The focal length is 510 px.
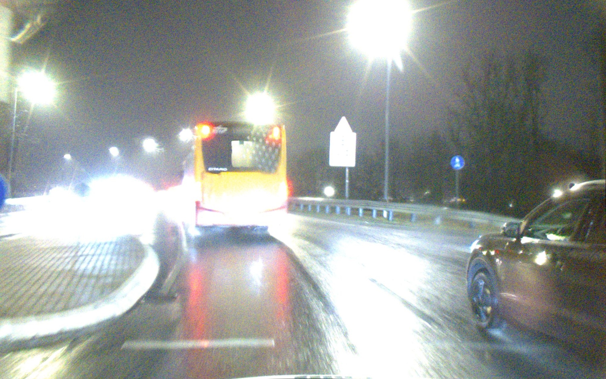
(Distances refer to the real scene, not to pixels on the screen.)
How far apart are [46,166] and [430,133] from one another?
6744cm

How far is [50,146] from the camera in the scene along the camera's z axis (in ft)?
19.6

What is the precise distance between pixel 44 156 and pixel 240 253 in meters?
7.96

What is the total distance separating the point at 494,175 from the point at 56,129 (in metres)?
20.8

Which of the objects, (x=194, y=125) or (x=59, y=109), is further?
(x=194, y=125)

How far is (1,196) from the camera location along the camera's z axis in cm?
583

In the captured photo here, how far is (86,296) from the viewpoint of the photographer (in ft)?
20.6

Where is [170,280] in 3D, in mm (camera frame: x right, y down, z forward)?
(-2185, 1430, 8089)

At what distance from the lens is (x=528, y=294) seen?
182 inches

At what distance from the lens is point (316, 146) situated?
84.7 ft

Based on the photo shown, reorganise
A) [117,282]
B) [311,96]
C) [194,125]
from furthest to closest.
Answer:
[311,96]
[194,125]
[117,282]

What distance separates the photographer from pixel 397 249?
11.8m

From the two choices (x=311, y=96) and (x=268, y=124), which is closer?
(x=268, y=124)

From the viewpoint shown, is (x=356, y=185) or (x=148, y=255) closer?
(x=148, y=255)

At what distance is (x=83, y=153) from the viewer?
6.21 metres

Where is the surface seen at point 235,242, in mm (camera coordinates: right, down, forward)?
(-1891, 1398, 13289)

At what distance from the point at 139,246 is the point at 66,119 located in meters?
5.70

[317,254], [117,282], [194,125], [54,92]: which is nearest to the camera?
[54,92]

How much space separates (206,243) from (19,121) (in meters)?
7.67

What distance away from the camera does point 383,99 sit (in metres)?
25.4

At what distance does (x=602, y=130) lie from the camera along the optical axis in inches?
954

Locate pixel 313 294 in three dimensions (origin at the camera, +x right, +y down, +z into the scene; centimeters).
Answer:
(8, 143, 712)

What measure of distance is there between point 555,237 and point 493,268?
1.12 meters
